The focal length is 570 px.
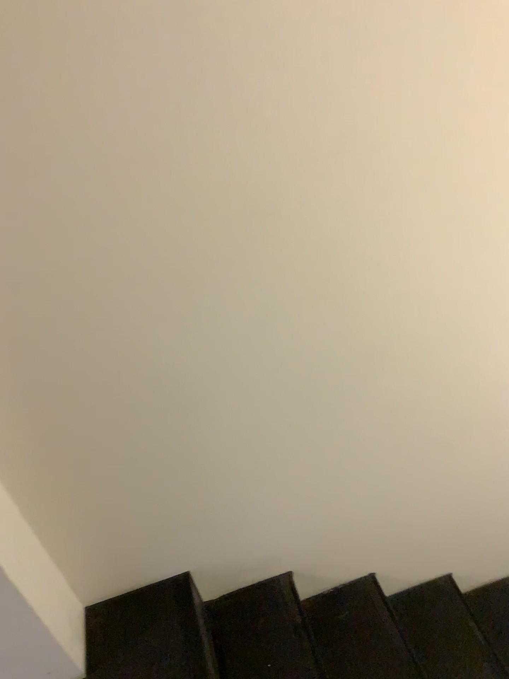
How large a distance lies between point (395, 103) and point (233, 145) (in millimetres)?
303

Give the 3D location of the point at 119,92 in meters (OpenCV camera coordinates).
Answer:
(-0.21, -0.38, 0.88)

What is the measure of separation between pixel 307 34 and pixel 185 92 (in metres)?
0.22

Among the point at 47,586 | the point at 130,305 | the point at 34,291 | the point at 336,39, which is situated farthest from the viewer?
the point at 47,586

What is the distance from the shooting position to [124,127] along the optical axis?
909mm

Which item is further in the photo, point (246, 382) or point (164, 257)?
point (246, 382)

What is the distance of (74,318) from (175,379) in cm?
25

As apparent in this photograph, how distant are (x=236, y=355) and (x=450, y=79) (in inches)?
26.3

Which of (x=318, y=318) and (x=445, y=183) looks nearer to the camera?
(x=445, y=183)

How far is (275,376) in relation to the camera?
1.28 metres

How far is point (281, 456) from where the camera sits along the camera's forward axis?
1.42 meters

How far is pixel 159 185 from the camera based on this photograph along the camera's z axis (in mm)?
976

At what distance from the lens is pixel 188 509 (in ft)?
4.70

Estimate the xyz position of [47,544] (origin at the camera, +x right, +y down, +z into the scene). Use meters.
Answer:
(-0.50, 0.50, 1.37)

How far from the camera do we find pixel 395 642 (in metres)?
1.64

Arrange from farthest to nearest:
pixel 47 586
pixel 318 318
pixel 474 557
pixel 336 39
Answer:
pixel 474 557
pixel 47 586
pixel 318 318
pixel 336 39

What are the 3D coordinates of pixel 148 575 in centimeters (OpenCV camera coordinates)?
(-29, 64, 153)

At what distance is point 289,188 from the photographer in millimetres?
1041

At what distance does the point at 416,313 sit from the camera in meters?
1.29

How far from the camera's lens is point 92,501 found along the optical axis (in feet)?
4.35

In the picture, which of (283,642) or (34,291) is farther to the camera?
(283,642)

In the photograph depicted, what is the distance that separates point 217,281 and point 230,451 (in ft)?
1.52

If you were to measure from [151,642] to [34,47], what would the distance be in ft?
4.33
